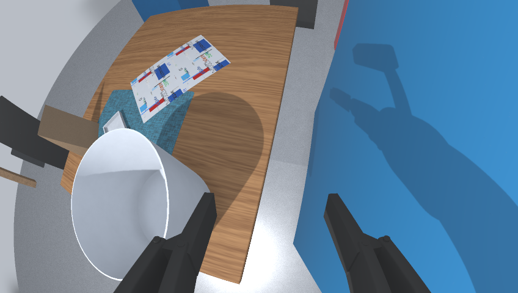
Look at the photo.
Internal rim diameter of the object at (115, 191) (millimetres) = 212
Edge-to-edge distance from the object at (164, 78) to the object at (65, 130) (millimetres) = 168
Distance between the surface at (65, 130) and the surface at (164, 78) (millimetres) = 356
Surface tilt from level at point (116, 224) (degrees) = 87
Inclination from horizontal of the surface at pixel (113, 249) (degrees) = 88
